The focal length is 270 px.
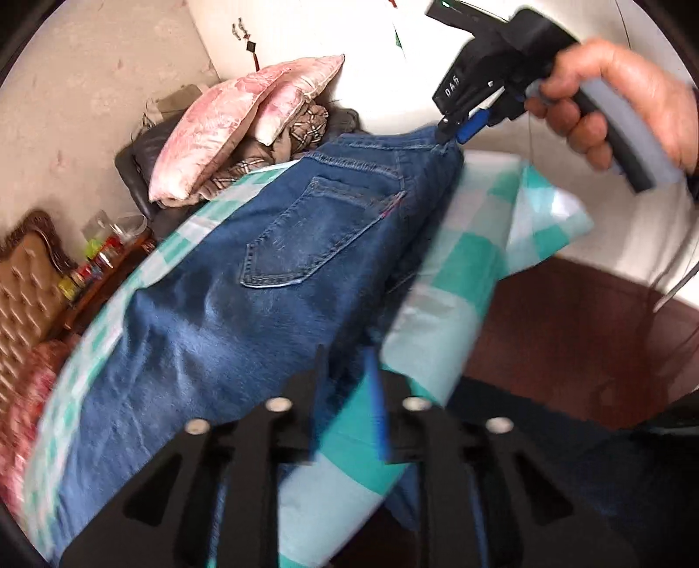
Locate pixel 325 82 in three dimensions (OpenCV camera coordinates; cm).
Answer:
(-9.0, -78.7, 81.5)

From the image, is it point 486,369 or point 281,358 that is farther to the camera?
point 486,369

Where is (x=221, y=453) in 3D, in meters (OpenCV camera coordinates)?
(-0.036, 0.047, 0.060)

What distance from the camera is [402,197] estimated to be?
19.9cm

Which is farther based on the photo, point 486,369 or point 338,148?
point 486,369

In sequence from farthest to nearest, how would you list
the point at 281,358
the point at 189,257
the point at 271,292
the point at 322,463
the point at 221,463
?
the point at 189,257 > the point at 271,292 > the point at 281,358 > the point at 322,463 > the point at 221,463

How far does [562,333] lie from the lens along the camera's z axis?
2.238 feet

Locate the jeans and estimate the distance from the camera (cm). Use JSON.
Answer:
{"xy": [245, 315], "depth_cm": 17.7}

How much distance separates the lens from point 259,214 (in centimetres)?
27.7

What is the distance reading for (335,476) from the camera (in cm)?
9.8

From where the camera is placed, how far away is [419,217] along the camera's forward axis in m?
0.191

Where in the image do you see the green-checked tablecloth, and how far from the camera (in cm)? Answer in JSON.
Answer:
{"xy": [455, 280], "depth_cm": 15.4}

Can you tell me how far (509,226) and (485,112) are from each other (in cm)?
12.6

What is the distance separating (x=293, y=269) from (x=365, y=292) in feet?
0.208

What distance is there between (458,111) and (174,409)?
0.332 m

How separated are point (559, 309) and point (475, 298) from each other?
2.977 ft

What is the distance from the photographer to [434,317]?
0.462 feet

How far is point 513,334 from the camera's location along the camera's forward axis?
75.6 cm

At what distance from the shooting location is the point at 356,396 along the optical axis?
0.123 meters
